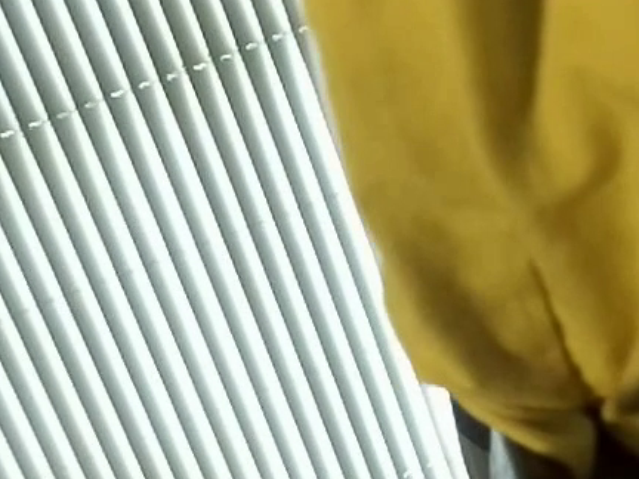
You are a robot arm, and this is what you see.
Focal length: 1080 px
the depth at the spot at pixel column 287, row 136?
approx. 1723 millimeters
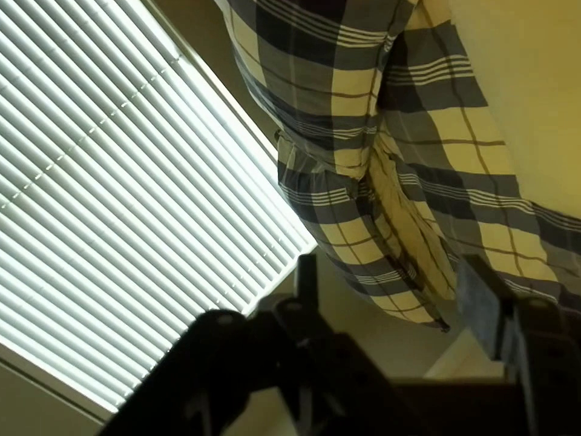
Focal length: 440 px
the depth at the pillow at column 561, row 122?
approx. 472 millimeters
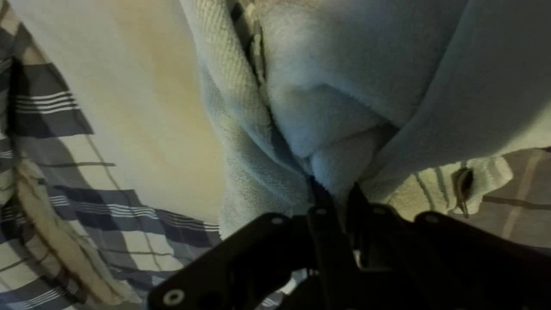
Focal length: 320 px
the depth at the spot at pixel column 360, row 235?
approx. 134 millimeters
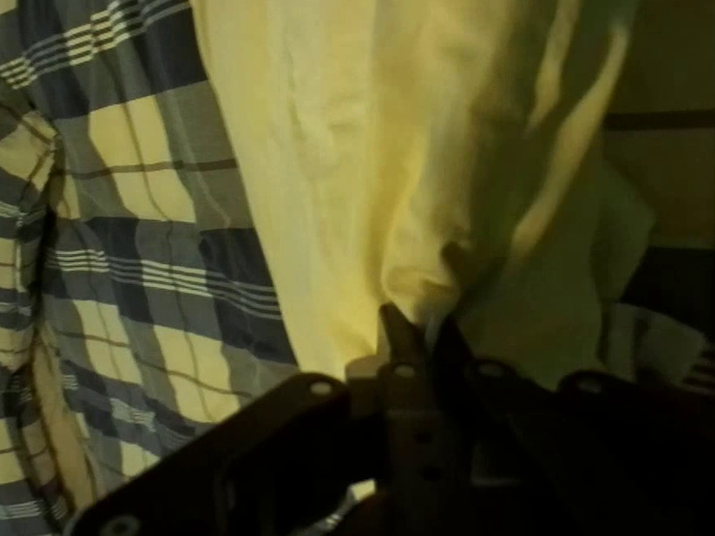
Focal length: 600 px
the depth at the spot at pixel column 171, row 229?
approx. 665 millimeters
